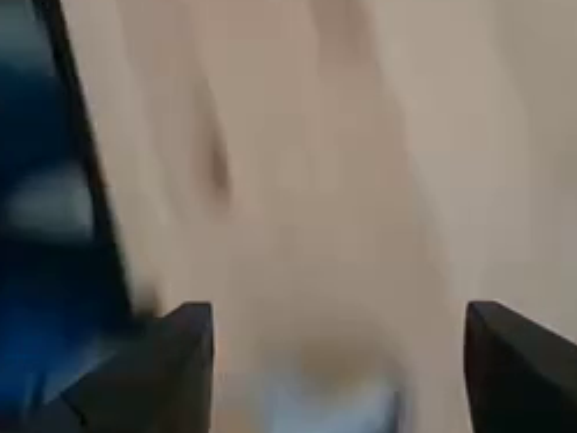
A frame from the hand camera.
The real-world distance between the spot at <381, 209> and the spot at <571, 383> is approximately 22 centimetres.
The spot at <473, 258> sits 27 centimetres from the camera.
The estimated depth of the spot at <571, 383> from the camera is 8 centimetres.
